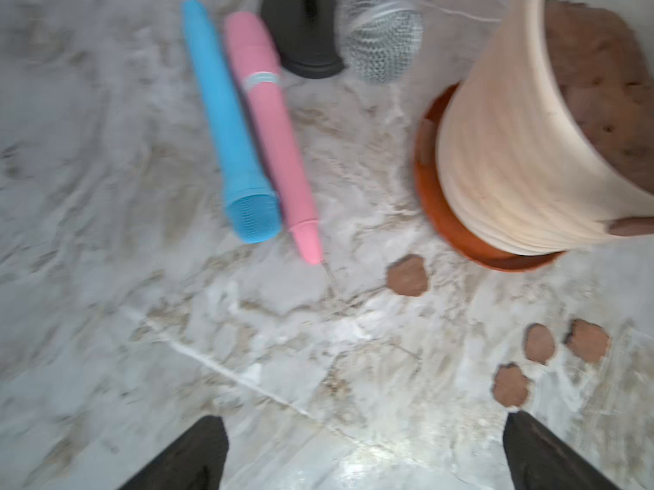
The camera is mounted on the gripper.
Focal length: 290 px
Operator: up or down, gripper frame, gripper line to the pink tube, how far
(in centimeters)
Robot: Up by 13.7 centimeters.
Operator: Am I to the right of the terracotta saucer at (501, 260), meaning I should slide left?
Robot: Nope.
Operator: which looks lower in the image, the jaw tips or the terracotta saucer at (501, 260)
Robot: The jaw tips.
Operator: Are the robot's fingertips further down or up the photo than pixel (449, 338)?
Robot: Down.
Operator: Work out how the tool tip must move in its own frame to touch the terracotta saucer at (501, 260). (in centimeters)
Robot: Right by 14.8 centimeters, then down by 5.1 centimeters, then forward by 22.1 centimeters.
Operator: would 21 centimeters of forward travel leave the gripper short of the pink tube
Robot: Yep.
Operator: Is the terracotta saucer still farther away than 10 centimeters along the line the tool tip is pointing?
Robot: Yep.
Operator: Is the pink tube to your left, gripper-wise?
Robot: Yep.
